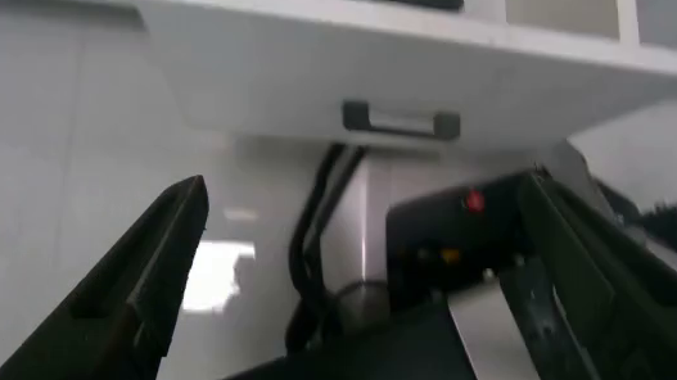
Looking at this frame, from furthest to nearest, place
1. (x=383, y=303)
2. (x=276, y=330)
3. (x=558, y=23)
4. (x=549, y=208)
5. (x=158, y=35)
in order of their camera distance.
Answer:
(x=276, y=330), (x=383, y=303), (x=558, y=23), (x=158, y=35), (x=549, y=208)

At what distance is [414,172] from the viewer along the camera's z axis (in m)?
0.56

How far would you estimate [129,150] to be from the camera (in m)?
0.72

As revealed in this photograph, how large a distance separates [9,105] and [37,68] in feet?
0.25

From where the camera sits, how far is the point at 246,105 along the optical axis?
34.4cm

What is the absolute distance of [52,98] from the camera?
70.1 cm

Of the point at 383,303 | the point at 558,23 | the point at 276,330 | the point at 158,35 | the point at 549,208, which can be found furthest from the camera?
the point at 276,330

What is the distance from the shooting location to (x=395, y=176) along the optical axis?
1.826 feet

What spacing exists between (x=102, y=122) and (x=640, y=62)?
747 millimetres

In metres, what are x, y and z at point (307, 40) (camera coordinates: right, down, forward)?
(-0.017, -0.085, 0.242)

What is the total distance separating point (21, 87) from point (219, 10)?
0.68 metres

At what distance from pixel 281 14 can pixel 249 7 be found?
0.02 meters

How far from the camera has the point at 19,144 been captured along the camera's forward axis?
68.2 centimetres

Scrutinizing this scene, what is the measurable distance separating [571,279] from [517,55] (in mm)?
200

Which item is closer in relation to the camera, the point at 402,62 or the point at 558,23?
the point at 402,62

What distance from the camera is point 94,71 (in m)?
0.72

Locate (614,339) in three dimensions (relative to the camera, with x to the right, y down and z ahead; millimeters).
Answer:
(56, 30, 82)

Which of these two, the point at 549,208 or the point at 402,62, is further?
the point at 402,62

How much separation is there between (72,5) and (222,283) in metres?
0.55

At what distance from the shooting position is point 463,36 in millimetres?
243

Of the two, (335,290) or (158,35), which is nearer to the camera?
(158,35)

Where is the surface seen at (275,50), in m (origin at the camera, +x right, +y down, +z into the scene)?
(-0.038, -0.084, 0.254)

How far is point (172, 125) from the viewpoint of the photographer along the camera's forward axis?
740 millimetres
